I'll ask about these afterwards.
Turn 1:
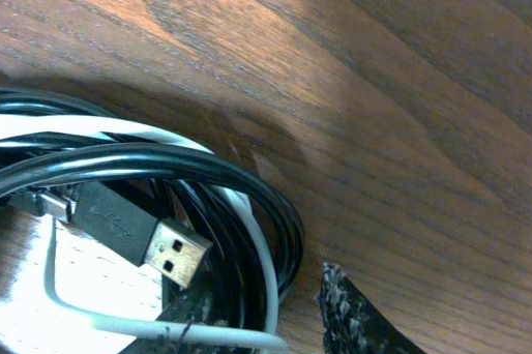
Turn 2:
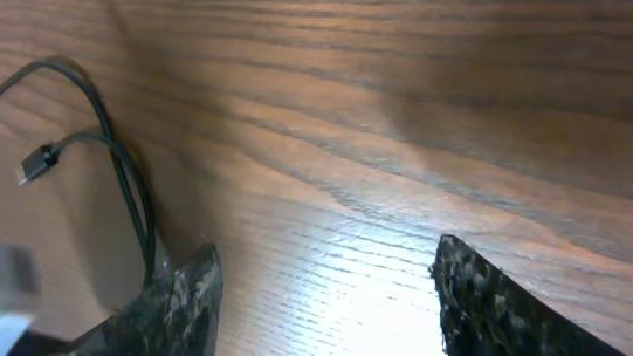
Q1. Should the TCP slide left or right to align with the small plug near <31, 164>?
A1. Confirmed: left.

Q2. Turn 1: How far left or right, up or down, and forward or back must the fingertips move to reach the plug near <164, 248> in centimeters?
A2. 2.4 centimetres left, 2.1 centimetres up and 0.1 centimetres back in the hand's frame.

